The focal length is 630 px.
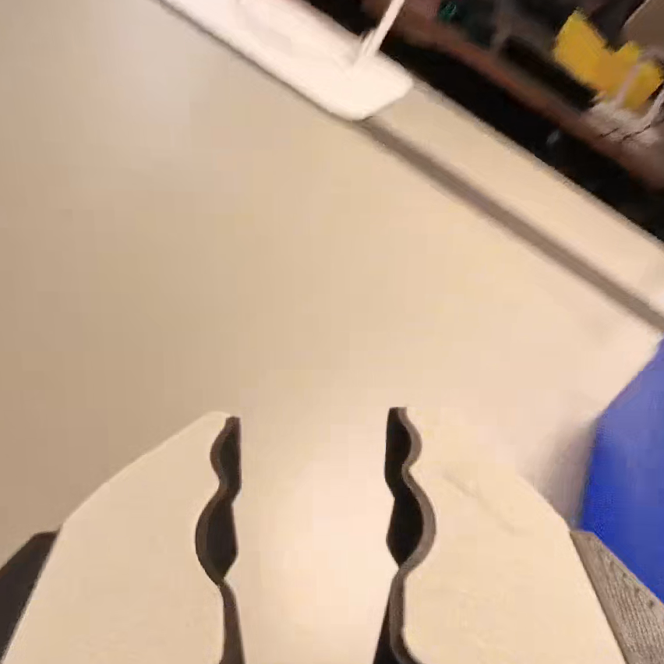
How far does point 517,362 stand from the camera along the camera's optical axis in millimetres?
387

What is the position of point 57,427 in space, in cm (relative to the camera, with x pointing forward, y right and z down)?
(22.1, -9.9, 3.7)

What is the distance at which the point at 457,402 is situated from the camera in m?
0.331

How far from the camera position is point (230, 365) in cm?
28.2

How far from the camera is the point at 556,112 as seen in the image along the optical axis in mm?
1640

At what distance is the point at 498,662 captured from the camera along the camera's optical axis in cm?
6.7

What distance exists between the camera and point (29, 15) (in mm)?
442

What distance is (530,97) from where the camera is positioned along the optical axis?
1.653 m

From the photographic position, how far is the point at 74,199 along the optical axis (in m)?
0.323

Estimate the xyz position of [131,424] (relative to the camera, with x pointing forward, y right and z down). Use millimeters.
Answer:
(235, -77, 38)

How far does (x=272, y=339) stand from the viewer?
30.7cm
